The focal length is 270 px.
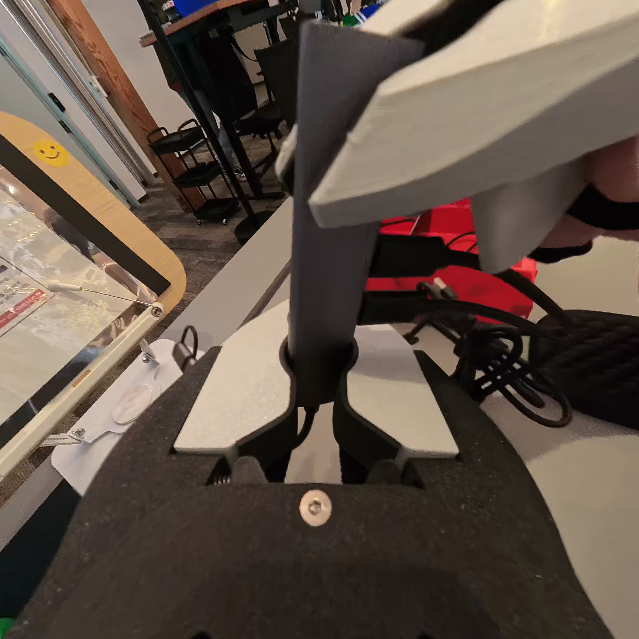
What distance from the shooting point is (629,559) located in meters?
0.20

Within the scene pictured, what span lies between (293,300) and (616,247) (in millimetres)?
519

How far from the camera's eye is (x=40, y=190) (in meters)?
0.26

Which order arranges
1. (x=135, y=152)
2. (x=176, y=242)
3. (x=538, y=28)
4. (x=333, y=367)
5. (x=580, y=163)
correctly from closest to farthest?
(x=538, y=28) → (x=580, y=163) → (x=333, y=367) → (x=176, y=242) → (x=135, y=152)

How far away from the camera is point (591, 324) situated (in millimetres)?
293

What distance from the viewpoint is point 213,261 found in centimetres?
208.3

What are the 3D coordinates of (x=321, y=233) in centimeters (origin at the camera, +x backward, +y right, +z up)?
(-6.4, 0.1, 2.0)

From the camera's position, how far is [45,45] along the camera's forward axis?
9.621 ft

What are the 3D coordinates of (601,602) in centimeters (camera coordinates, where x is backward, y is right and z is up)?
(-18.7, 19.7, -19.8)

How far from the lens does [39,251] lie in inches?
10.19

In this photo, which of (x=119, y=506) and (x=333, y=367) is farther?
(x=333, y=367)

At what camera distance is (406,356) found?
0.299 ft

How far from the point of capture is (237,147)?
225.0cm

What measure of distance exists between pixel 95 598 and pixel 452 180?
3.30 inches

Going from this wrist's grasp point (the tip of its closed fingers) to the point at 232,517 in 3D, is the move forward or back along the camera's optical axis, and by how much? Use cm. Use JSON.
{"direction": "back", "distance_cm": 9.6}

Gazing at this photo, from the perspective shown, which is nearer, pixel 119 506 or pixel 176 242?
pixel 119 506

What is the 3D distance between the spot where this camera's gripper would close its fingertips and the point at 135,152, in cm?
502.5

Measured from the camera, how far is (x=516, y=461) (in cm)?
6.1

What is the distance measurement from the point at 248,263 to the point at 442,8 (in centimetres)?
57.2

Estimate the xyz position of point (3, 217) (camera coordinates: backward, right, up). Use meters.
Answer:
(-0.243, -0.286, 0.092)

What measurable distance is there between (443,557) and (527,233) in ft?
0.24

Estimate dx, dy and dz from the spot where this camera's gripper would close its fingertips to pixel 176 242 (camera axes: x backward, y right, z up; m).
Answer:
(-2.339, -1.326, 0.708)

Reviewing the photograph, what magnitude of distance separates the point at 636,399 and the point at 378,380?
0.32m

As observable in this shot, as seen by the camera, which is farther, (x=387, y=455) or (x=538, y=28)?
(x=387, y=455)

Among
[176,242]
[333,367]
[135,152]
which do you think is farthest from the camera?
[135,152]

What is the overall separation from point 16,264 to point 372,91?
35.2 cm

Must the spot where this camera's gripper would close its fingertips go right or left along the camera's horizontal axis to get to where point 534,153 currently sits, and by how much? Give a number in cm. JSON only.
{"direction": "right", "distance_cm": 3.5}
